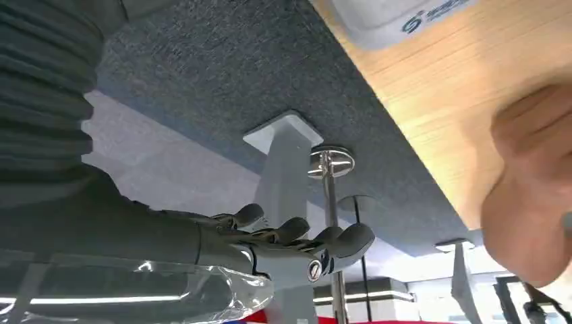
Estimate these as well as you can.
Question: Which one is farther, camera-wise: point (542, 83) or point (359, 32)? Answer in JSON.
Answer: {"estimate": "point (542, 83)"}

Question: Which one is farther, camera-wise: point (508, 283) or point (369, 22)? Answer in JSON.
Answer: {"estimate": "point (508, 283)"}

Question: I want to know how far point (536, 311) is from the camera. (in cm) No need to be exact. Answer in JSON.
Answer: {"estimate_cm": 153}

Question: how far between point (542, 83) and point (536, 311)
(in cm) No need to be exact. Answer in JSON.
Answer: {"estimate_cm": 192}

